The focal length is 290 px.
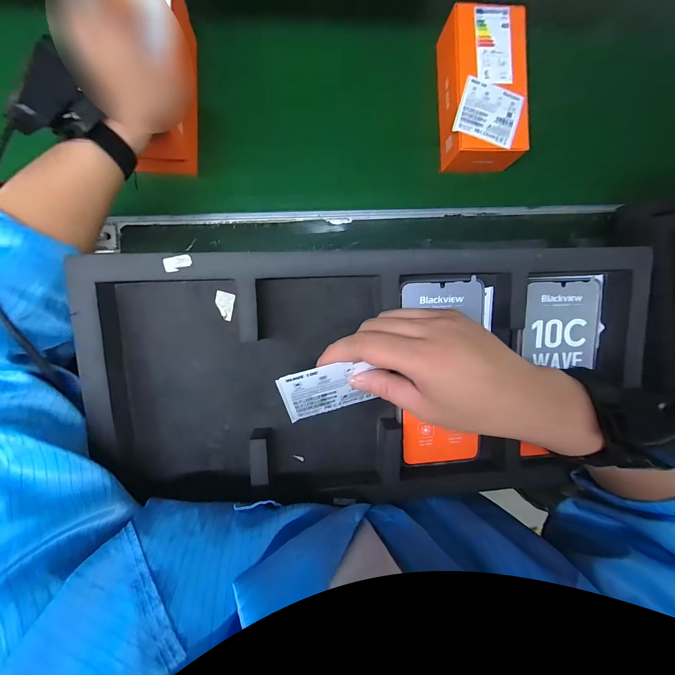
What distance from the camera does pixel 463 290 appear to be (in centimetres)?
25.4

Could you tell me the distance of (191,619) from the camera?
5.65 inches

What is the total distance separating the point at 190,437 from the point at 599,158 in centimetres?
130.9

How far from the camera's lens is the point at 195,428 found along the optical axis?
254mm

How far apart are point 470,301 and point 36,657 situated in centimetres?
33.1

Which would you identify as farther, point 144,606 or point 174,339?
point 174,339

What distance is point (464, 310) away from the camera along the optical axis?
25.5 cm

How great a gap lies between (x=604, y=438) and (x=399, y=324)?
14.2cm

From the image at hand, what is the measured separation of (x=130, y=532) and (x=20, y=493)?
0.215ft

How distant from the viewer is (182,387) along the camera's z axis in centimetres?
25.0

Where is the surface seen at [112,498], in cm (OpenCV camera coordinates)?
(-15.5, 11.1, 19.9)

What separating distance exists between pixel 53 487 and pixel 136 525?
0.055 m

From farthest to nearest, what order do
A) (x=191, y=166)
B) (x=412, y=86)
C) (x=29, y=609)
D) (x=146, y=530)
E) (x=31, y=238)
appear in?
(x=412, y=86) → (x=191, y=166) → (x=31, y=238) → (x=146, y=530) → (x=29, y=609)

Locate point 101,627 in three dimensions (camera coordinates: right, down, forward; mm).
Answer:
(-113, 139, 138)

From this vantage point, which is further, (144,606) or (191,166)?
(191,166)

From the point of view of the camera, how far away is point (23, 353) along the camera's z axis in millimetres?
207

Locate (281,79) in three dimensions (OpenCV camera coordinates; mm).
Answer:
(-119, -546, 611)

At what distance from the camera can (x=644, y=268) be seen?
0.256 m

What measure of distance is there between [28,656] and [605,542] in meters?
0.361

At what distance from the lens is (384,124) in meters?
0.575

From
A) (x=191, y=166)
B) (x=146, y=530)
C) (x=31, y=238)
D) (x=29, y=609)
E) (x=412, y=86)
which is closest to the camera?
(x=29, y=609)

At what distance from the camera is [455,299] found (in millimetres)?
254
